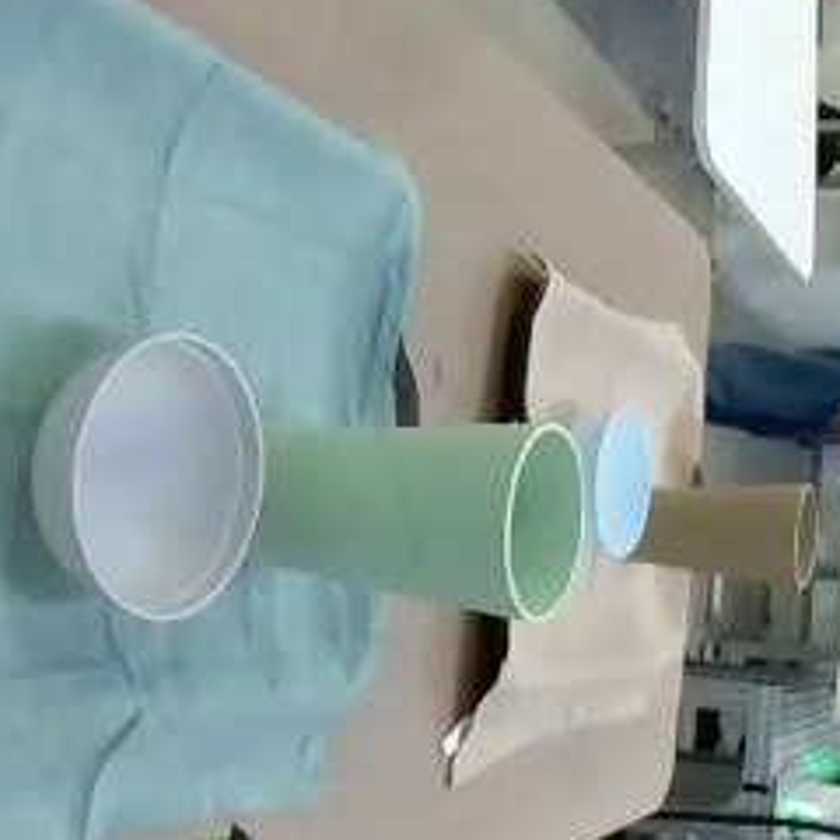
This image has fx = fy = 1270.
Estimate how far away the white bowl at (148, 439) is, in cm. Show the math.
Real size ≈ 11.9 cm
Edges: (147, 341), (147, 617)
Size in the image = 617 - 341 = 276 px
Depth = focal length * real size / size in the image = 1270 * 11.9 / 276 = 54.8 cm
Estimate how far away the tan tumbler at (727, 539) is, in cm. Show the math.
Real size ≈ 7.3 cm
Edges: (723, 573), (734, 486)
Size in the image = sqrt((734 - 723)^2 + (573 - 486)^2) = 88 px
Depth = focal length * real size / size in the image = 1270 * 7.3 / 88 = 105.4 cm
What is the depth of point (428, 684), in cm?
90.7
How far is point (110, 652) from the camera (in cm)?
58.4
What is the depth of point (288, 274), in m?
0.689
